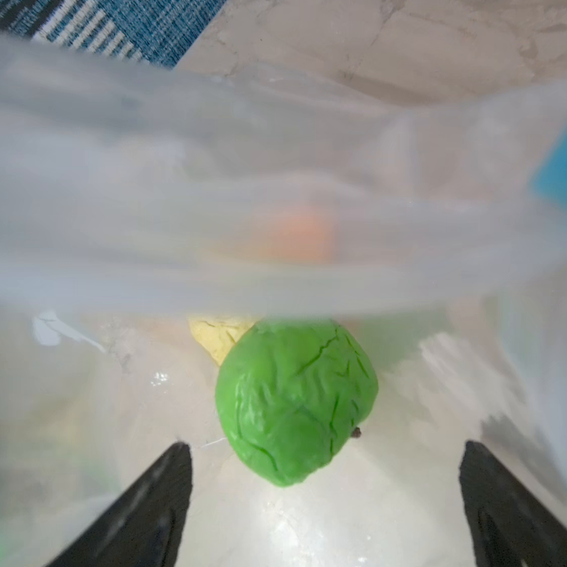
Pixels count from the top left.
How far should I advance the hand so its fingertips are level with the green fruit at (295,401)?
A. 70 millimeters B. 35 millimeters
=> B. 35 millimeters
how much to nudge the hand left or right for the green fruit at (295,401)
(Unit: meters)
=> left by 0.010 meters
